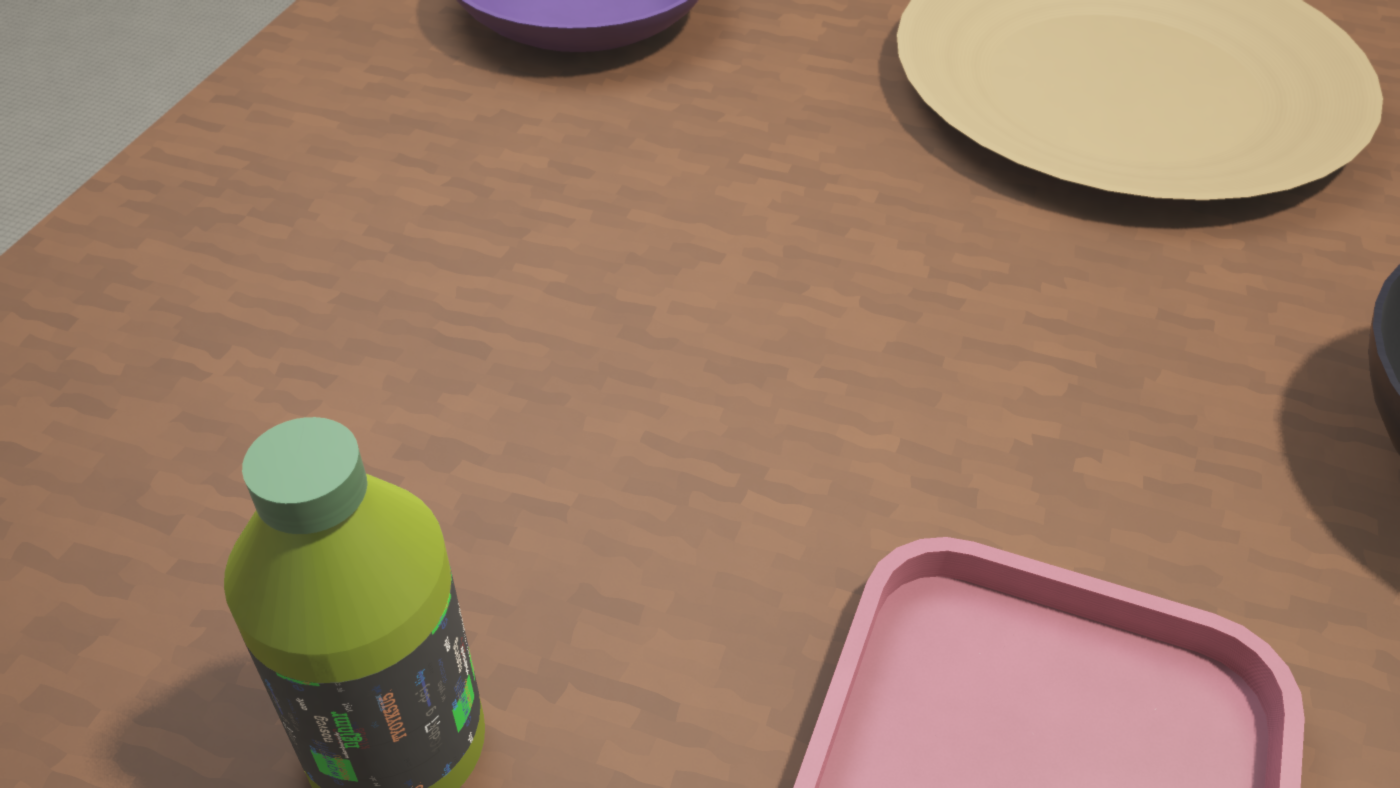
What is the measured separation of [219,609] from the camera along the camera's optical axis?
0.476 metres

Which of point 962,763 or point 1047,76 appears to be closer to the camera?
point 962,763

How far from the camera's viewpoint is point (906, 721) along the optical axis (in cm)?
44.3

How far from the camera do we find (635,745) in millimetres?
439

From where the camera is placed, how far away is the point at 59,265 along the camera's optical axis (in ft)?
2.009

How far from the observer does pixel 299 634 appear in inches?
13.46

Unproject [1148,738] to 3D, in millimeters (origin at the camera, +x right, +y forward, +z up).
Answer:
(157, 439, -120)

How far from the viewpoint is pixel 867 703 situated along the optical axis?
0.447 m

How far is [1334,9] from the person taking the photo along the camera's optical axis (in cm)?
79.3

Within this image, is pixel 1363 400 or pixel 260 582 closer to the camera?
pixel 260 582

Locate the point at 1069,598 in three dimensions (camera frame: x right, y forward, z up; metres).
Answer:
(0.138, 0.469, -0.076)

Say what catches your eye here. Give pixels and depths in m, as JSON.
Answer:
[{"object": "plate", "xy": [1148, 89], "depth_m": 0.721}]

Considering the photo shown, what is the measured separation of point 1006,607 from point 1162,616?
0.182ft

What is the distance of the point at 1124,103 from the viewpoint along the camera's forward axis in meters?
0.711

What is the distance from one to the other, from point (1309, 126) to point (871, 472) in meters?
0.352

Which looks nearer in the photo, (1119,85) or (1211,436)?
(1211,436)

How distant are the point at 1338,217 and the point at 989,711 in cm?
36.5

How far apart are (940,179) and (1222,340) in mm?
168
